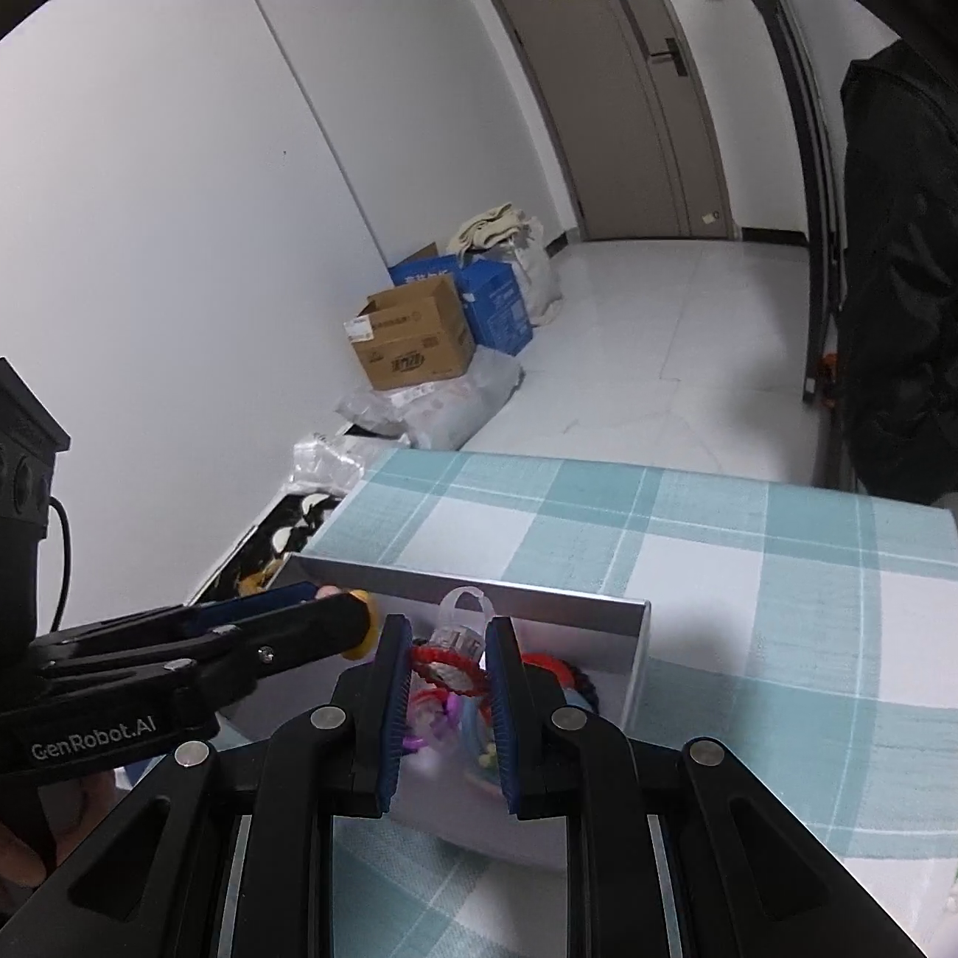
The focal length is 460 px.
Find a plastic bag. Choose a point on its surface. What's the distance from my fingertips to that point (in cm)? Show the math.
Where the fingertips would meet: at (452, 636), depth ≈ 12.9 cm
Plastic bag: at (443, 413), depth ≈ 103.6 cm
Ahead = object depth - fingertip depth = 103.6 - 12.9 = 90.7 cm
Right of the fingertips ≈ -1.5 cm
Down from the fingertips ≈ -26.2 cm
Straight-line distance = √(ahead² + right² + down²) = √(90.7² + (-1.5)² + (-26.2)²) = 94.4 cm
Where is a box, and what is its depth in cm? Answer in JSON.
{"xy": [410, 337], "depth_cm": 104.3}
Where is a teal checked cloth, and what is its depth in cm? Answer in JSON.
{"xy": [811, 620], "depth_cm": 16.4}
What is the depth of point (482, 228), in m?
1.177
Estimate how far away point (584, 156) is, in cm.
170.0
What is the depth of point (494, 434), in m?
1.100
